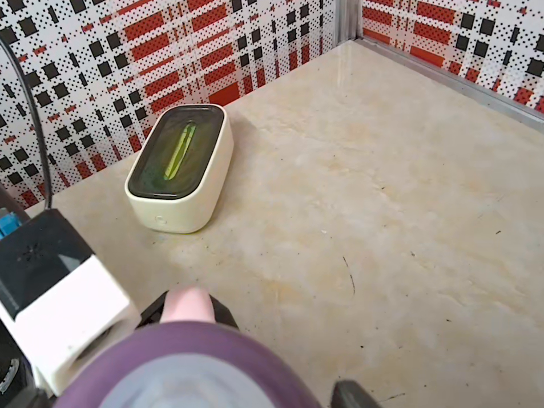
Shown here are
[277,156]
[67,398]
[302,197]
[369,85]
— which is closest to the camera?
[67,398]

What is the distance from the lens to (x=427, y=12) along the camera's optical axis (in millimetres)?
714

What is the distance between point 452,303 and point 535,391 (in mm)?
89

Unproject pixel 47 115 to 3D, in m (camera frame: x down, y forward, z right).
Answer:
(-0.139, 0.576, -0.374)

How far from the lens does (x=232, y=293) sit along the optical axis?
469mm

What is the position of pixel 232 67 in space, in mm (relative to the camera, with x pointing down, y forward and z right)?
(-249, 746, -81)

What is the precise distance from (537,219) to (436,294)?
0.496ft

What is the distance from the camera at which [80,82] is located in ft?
1.91

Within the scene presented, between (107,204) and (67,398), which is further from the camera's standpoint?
(107,204)

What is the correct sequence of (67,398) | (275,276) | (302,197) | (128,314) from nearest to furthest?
(67,398) < (128,314) < (275,276) < (302,197)

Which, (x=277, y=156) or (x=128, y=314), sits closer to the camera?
(x=128, y=314)

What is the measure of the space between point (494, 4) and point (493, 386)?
19.33 inches

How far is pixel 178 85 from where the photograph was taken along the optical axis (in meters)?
0.70

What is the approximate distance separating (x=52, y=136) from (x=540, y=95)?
753 millimetres

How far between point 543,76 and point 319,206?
362 millimetres

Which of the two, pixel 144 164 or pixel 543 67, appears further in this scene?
pixel 543 67

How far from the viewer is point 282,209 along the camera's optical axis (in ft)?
1.80

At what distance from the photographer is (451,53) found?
723 millimetres

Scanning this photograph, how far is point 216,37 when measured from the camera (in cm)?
69.0

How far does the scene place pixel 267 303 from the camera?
0.46 m

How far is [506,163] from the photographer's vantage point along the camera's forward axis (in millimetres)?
569

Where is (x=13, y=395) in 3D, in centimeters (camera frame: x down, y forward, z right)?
(20.3, 38.1, -29.0)

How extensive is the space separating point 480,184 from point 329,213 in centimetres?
18.4
